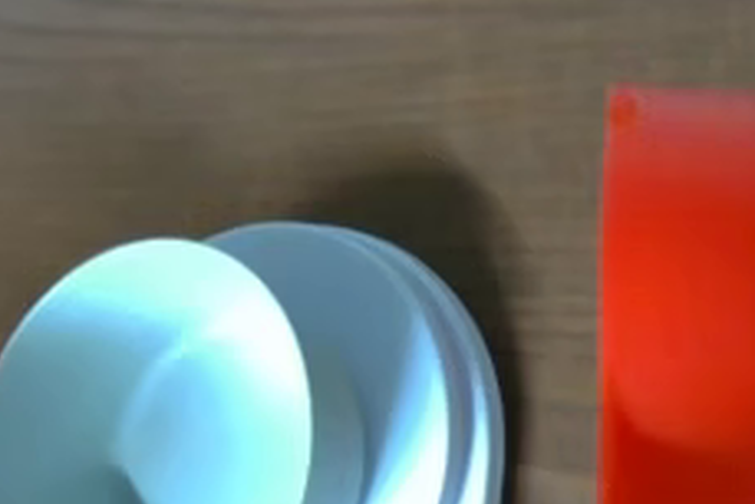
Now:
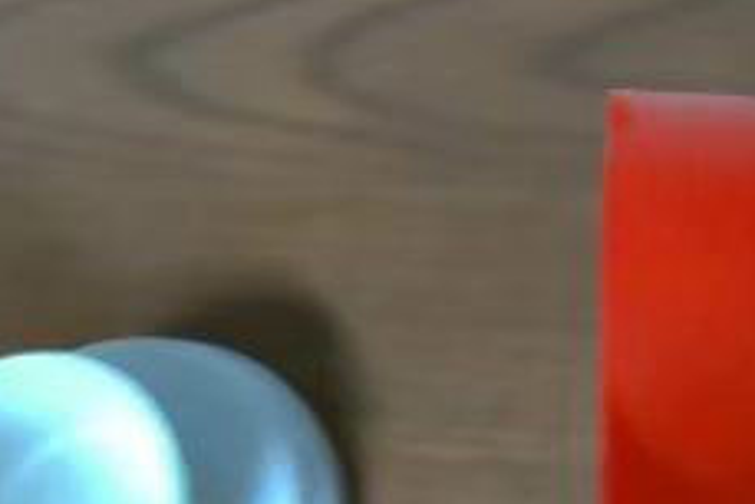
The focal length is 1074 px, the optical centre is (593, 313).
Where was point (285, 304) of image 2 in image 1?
[420, 176]
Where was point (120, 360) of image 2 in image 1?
[242, 251]
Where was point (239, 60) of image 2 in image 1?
out of view
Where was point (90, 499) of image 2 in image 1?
[226, 402]
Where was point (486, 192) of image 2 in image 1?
[637, 22]
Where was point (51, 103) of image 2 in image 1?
out of view
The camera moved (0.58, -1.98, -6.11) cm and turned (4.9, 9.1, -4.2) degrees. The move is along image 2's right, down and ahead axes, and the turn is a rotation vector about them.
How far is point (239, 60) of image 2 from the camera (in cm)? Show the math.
In image 1: out of view, so can't triangulate
Estimated depth ≈ 47.0 cm
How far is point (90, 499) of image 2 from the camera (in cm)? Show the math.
In image 1: (226, 402)
Lens distortion: small
With the camera's turn undone = (226, 402) rotated by (-4.9, -9.1, 4.2) degrees = (8, 469)
Shift in x = 8 − 90 = -82 px
Pixels from centre = 8 − 593 = -585 px
Depth = (focal length × move right − pixels from centre × move ahead) ÷ shift = (1074 × 0.58 − (-585) × (-6.11)) ÷ (-82) = (622.92 − 3574.35) ÷ (-82) = -2951.43 ÷ (-82) = 36.0 cm
